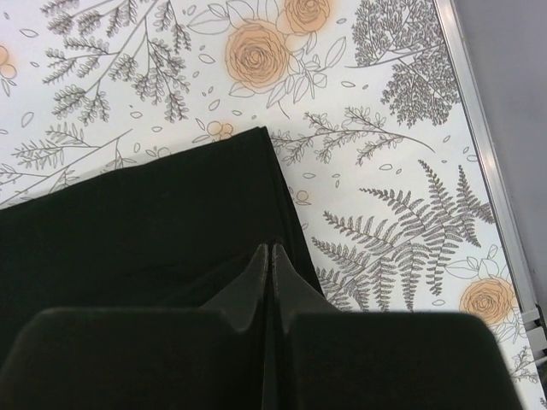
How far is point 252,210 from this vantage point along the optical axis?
225 millimetres

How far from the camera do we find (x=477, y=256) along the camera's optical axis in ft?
0.780

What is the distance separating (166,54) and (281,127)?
8.4 cm

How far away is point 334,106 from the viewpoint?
0.214 meters

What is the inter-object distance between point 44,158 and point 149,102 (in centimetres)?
7.8

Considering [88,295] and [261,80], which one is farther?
[88,295]

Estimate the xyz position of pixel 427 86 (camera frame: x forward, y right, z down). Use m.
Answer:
(0.213, 0.098, -0.078)

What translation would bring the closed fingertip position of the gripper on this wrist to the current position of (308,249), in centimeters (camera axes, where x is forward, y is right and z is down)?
(8.0, 2.5, 0.9)

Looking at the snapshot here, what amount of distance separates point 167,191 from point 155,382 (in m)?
0.204

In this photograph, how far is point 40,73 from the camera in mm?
204

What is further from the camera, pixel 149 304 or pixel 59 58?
pixel 149 304

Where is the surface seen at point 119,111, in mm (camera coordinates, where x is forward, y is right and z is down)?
(210, -97, -61)

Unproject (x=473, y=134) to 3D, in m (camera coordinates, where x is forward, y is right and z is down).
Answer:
(0.220, 0.133, -0.049)

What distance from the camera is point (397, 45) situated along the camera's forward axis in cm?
20.7

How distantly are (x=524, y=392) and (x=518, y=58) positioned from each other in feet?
0.818

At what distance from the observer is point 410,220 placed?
231 millimetres

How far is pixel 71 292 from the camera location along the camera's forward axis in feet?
0.769

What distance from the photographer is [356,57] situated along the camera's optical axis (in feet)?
0.682

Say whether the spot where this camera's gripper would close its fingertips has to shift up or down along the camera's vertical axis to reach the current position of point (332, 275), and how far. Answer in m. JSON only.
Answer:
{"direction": "down", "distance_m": 0.028}

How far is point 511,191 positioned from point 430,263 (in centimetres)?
7.3

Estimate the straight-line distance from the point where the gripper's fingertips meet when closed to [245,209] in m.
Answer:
0.080

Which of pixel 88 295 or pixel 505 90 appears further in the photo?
pixel 88 295

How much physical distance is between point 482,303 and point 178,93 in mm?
260

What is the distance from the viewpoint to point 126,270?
0.232 meters

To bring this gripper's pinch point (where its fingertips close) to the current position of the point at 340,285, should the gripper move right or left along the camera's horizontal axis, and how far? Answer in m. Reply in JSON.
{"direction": "right", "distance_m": 0.049}
